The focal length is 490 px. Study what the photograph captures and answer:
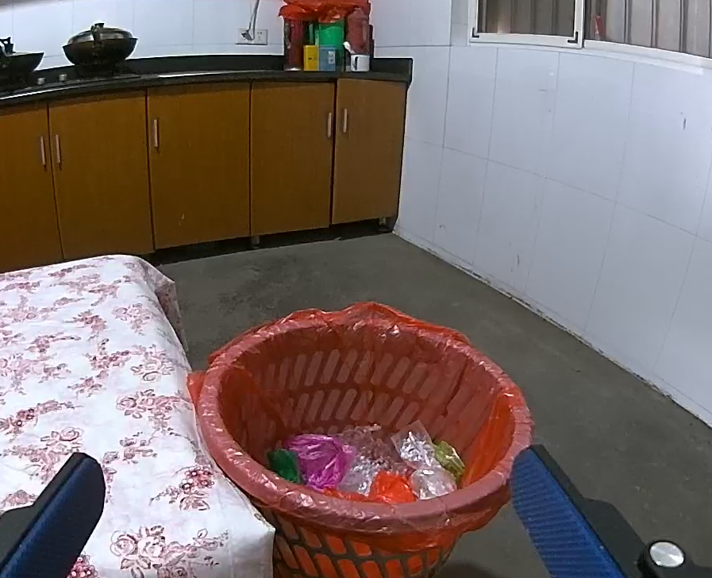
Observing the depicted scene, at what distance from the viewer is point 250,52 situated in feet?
7.316

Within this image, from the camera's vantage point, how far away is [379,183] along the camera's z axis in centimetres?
226.8

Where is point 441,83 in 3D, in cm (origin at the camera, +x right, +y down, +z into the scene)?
(37.9, -87.8, 195.3)

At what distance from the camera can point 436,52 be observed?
1934 mm

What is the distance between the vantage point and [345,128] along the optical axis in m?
2.067

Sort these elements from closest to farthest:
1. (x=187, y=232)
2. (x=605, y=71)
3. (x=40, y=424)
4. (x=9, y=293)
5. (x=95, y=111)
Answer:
(x=40, y=424), (x=9, y=293), (x=605, y=71), (x=95, y=111), (x=187, y=232)

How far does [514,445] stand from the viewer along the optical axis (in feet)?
1.153

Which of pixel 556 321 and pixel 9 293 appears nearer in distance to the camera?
pixel 9 293

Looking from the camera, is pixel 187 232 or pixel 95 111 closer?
pixel 95 111

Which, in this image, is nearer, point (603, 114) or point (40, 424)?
point (40, 424)

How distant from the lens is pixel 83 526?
88 mm

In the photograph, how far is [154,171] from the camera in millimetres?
1727

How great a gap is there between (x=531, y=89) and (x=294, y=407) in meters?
1.511

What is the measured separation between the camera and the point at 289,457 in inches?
18.20

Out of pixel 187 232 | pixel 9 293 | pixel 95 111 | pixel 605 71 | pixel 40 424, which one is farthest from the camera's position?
pixel 187 232

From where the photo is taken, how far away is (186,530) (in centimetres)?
25.8

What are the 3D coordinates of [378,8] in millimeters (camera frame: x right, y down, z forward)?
(142, -1424, 2198)

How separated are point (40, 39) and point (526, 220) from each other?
2.216m

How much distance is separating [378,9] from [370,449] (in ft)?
7.584

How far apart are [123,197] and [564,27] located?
1823mm

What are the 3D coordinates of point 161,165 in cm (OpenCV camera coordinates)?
(-73.4, -48.2, 173.0)

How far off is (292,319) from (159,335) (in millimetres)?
141

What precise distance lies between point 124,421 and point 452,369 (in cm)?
31.9
